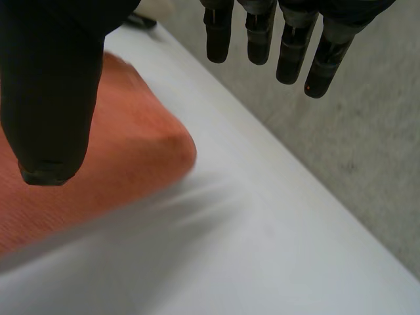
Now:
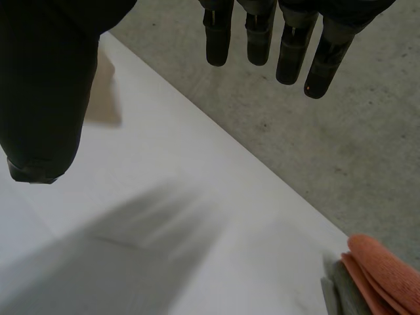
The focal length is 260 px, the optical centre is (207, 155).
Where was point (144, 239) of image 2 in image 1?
out of view
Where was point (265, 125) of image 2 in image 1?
[353, 166]
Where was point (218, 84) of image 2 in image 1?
[301, 115]
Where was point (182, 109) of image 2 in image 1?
[262, 142]
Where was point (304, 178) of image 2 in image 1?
[397, 233]
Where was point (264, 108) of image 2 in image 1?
[353, 147]
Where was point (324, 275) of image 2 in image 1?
out of view
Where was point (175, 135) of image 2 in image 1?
[259, 180]
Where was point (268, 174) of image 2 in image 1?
[353, 223]
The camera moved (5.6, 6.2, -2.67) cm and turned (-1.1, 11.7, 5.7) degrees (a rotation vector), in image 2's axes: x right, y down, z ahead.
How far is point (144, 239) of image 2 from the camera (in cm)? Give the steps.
In image 1: out of view, so can't triangulate
Estimated depth ≈ 22.7 cm
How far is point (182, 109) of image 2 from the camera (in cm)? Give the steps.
In image 1: (262, 142)
Lens distortion: small
With the camera's turn undone = (262, 142) rotated by (1.1, -11.7, -5.7) degrees = (206, 135)
Shift in y = 135 - 109 = 26 px
Pixels from centre = 135 - 155 = -20 px
Depth = (focal length · move down - pixels from centre · move ahead) / shift = (260 · 6.2 - (-20) · (-2.67)) / 26 = (1612 - 53.4) / 26 = 1558.6 / 26 = 59.9 cm
